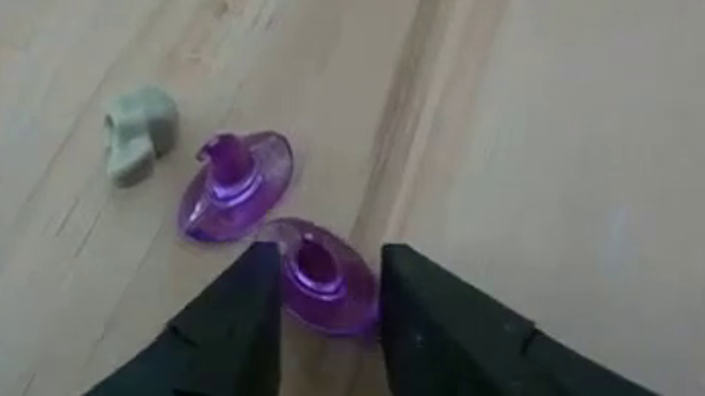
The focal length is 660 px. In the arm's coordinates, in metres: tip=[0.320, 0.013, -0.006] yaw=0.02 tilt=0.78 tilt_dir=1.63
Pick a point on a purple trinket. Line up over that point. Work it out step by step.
Purple trinket: at (326, 277)
Where the gripper would land: (332, 273)
Error right in the picture ≈ -0.001 m
Error up in the picture ≈ -0.001 m
Picture right, in the arm's axes = (cos(yaw), sin(yaw)) = (cos(0.02), sin(0.02)) = (1.000, 0.020)
Picture up, in the arm's axes = (-sin(yaw), cos(yaw)) = (-0.020, 1.000)
Move = error right × picture right + error up × picture up = -0.001 × (1.000, 0.020) + (-0.001) × (-0.020, 1.000) = (-0.001, -0.001) m
Target = tip + move = (0.320, 0.013) + (-0.001, -0.001) = (0.319, 0.012) m
Distance to move = √((-0.001)² + (-0.001)²) = 0.001 m
Lined up before the move (within 0.02 m)? 0.001 < 0.02, so yes
